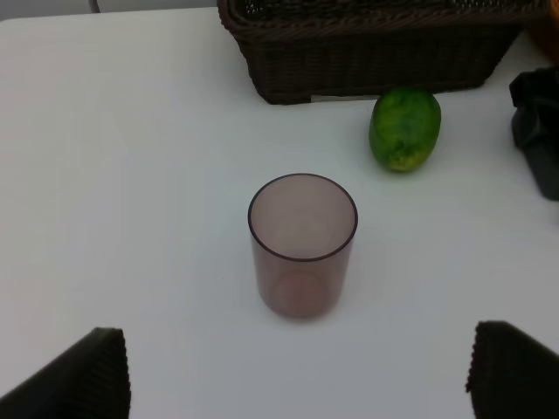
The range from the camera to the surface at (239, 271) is 43.1 centimetres.
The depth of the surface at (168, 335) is 39.9 centimetres.
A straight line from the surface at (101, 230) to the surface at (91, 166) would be 7.6 centimetres long.
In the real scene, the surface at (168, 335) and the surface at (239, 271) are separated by 7.4 centimetres, point to point.
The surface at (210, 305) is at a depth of 41.4 centimetres.
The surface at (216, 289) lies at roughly 42.1 centimetres from the camera.
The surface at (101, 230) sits 45.6 centimetres from the camera.
